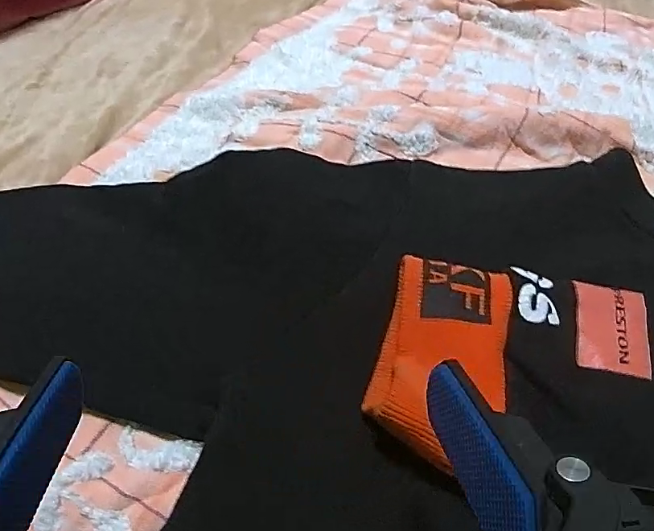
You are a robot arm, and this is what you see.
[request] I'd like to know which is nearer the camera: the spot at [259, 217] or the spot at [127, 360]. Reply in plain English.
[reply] In the depth comparison of the spot at [259, 217] and the spot at [127, 360], the closer one is the spot at [127, 360].
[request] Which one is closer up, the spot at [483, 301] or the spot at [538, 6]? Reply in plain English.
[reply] Of the two, the spot at [483, 301] and the spot at [538, 6], the one nearest the camera is the spot at [483, 301].
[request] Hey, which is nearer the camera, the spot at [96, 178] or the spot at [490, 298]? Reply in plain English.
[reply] Of the spot at [96, 178] and the spot at [490, 298], the lower depth value goes to the spot at [490, 298].
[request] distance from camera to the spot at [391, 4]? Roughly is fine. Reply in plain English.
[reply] From where the picture was taken, the spot at [391, 4] is about 17 in away.
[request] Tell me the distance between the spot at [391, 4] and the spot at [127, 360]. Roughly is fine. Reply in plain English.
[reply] The 3D distance between the spot at [391, 4] and the spot at [127, 360] comes to 16 in.
